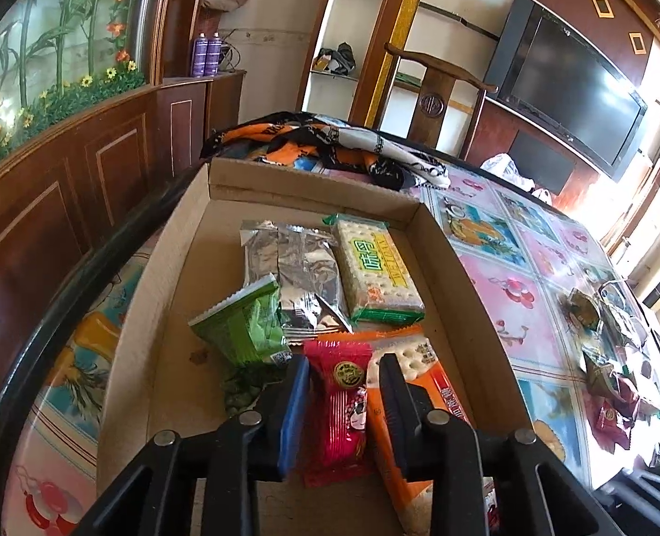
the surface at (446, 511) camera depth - 4.0cm.
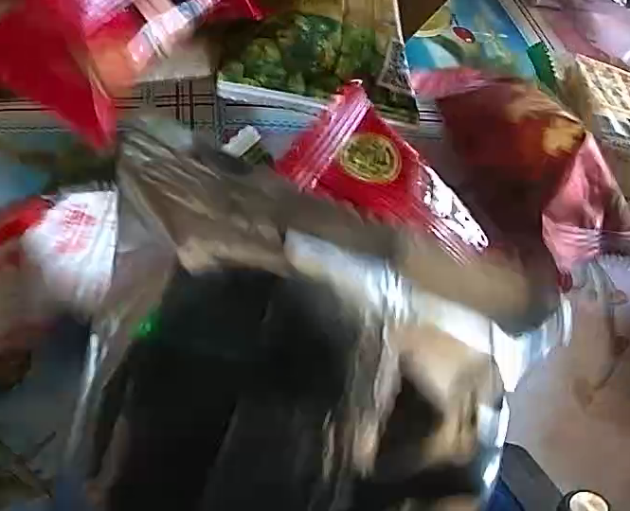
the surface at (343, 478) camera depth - 6.8cm.
